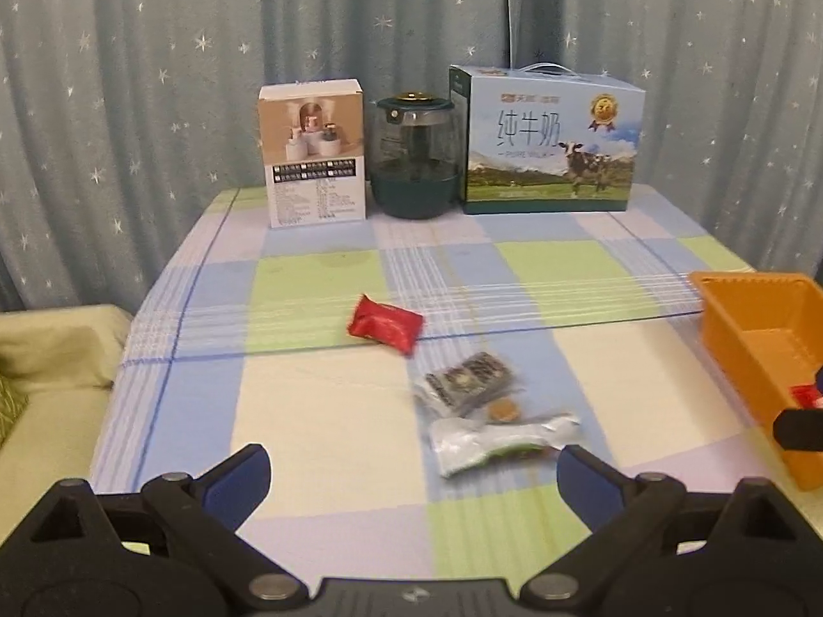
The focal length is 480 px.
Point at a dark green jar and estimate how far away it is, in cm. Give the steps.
Position in the image: (415, 170)
Edge pixels: (369, 155), (456, 155)
Size in pixels = 456 − 369 = 87 px
Real size ≈ 11.7 cm
Distance = focal length × real size ÷ size in pixels = 480 × 11.7 ÷ 87 = 64.6 cm
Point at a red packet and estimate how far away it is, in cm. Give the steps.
Position in the image: (394, 326)
Edge pixels: (354, 313), (417, 336)
Size in pixels = √((417 − 354)² + (336 − 313)²) = 67 px
Real size ≈ 6.2 cm
Distance = focal length × real size ÷ size in pixels = 480 × 6.2 ÷ 67 = 44.4 cm
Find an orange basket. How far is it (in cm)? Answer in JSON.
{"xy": [770, 329], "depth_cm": 46.2}
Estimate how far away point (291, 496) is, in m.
0.315
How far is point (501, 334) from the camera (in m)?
0.458
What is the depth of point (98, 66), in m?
0.601
